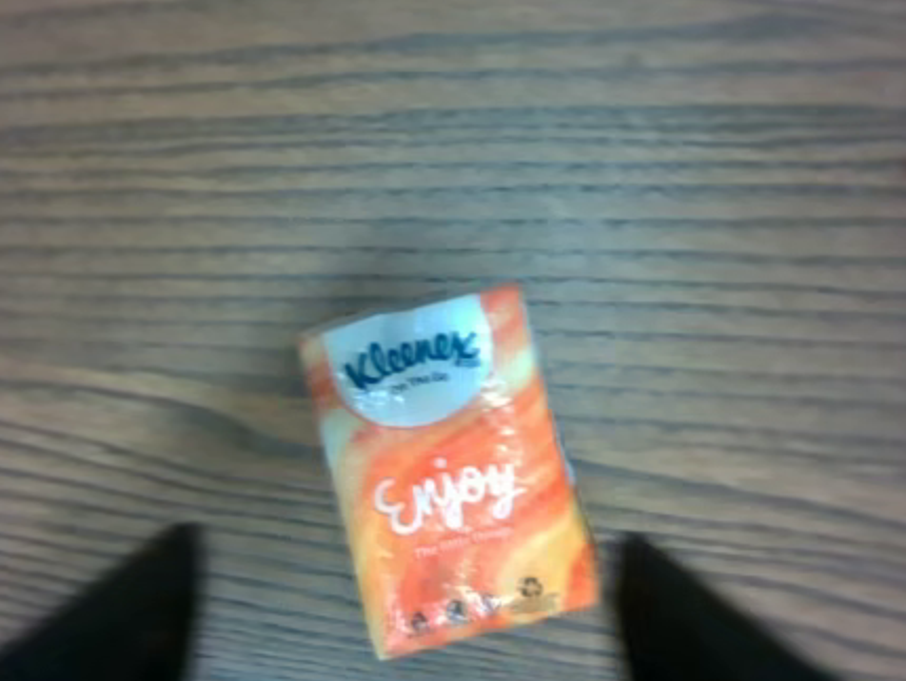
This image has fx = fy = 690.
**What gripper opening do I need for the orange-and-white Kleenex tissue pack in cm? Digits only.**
4.9

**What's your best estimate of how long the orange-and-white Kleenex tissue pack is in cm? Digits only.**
6.9

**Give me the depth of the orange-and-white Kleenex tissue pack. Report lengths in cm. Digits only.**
14.4

